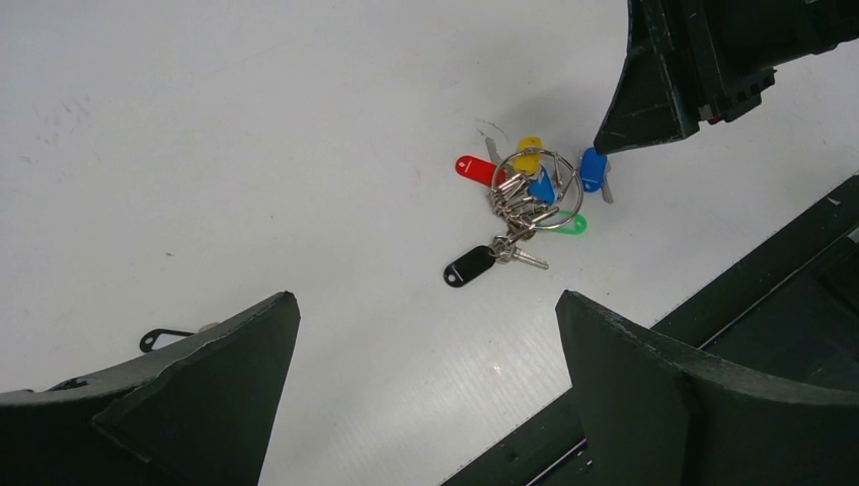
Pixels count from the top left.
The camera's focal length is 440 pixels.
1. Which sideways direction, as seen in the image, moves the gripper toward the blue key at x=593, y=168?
right
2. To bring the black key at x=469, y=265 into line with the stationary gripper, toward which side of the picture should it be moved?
left
